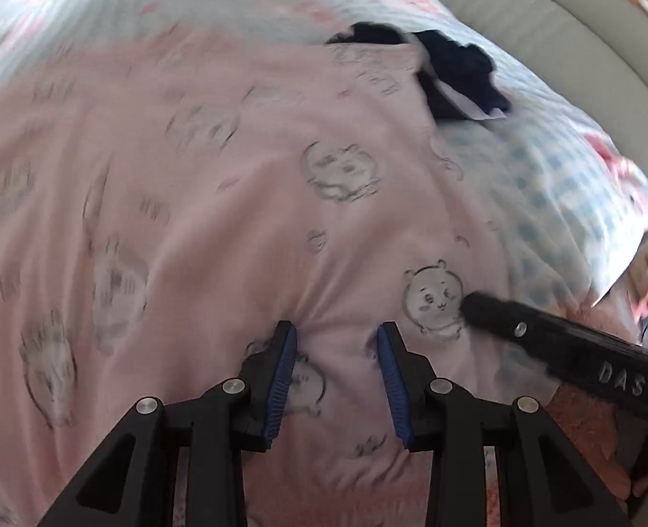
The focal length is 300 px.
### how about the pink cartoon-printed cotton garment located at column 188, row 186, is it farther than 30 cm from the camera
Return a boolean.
False

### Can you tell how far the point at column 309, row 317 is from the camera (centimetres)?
About 11.8 cm

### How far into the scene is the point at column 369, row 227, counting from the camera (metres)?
About 0.139 m

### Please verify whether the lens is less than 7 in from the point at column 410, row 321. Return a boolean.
True

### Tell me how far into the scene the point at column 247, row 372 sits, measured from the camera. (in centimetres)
About 8.8 cm

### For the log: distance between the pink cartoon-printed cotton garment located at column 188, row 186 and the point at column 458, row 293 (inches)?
About 5.6 in

